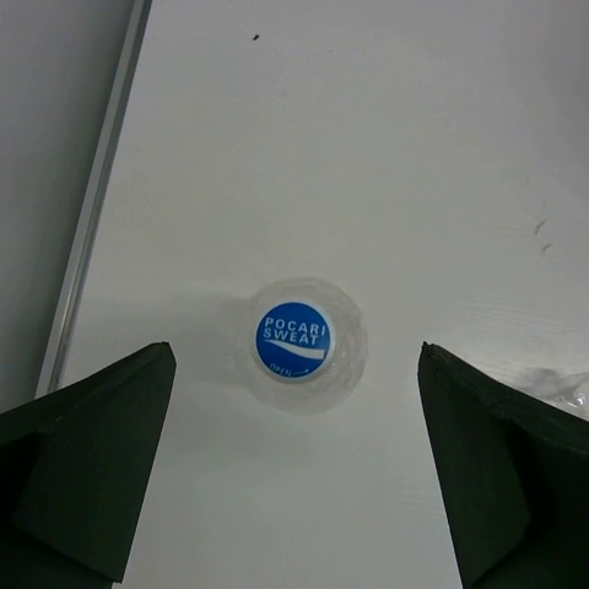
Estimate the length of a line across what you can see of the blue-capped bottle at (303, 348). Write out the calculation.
Real size ≈ 10.1 cm
Edge pixels: (303, 279), (303, 412)
Size in pixels = 412 - 279 = 133 px
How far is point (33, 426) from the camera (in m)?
0.083
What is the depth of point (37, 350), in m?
0.476
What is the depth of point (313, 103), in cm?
40.0
